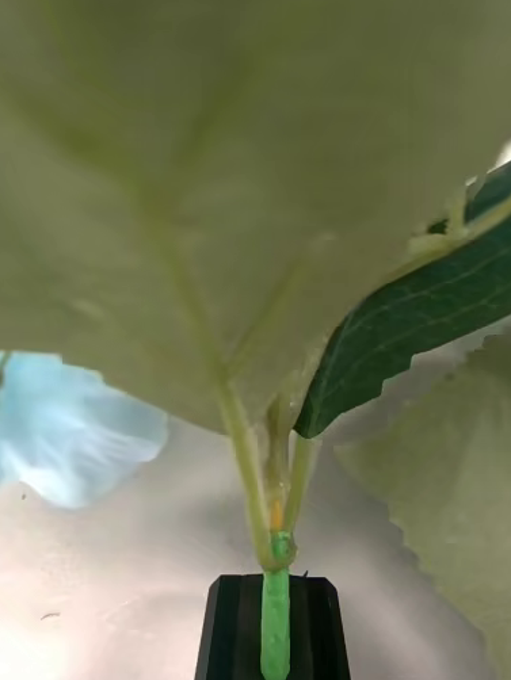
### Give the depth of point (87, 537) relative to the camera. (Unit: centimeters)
11.9

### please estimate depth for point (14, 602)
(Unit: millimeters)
116

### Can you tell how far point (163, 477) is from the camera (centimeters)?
12.3

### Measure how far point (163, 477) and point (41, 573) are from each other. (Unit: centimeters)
3.2

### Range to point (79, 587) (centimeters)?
11.7

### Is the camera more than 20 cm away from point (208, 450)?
No

